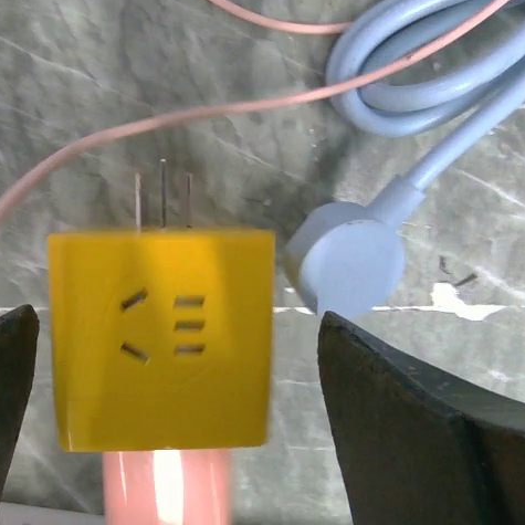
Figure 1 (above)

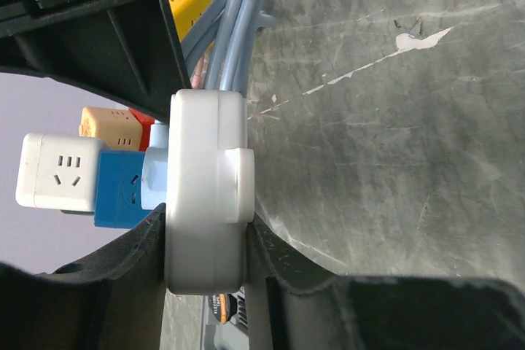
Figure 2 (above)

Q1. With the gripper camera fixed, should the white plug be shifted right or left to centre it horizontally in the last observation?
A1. right

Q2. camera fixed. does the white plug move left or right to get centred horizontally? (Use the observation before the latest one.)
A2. left

